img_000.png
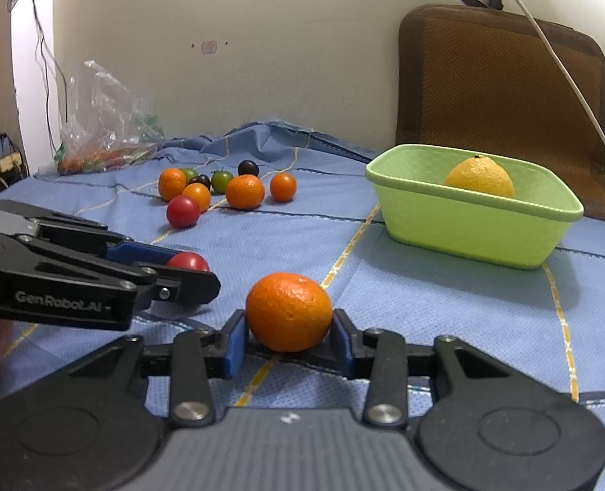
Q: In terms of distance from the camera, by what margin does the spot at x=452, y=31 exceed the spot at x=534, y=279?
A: 18.0 centimetres.
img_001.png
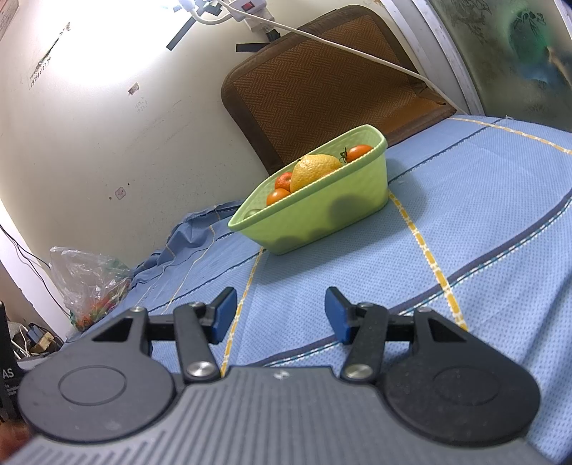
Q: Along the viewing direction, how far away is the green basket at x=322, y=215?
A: 23.2 centimetres.
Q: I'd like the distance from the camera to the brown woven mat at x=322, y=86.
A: 46.1 centimetres.
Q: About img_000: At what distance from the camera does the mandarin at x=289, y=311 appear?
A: 12.6 centimetres.
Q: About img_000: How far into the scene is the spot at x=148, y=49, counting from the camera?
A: 56.7 centimetres.
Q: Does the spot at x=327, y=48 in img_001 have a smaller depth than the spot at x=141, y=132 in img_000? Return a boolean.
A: True
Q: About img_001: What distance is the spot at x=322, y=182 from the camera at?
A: 20.8 centimetres.
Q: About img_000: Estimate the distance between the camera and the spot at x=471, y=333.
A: 15.9 centimetres.
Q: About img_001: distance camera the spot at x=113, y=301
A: 57.1 centimetres.
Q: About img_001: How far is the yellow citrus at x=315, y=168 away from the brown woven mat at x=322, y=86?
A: 29.5 centimetres.
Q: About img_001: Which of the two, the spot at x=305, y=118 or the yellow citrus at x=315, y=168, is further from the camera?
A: The spot at x=305, y=118.
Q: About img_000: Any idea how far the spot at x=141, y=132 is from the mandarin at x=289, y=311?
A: 60.5 centimetres.
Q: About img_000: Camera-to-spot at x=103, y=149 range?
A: 54.3 centimetres.
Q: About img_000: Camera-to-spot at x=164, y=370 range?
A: 8.4 centimetres.
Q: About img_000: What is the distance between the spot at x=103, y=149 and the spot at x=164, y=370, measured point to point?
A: 62.0 centimetres.
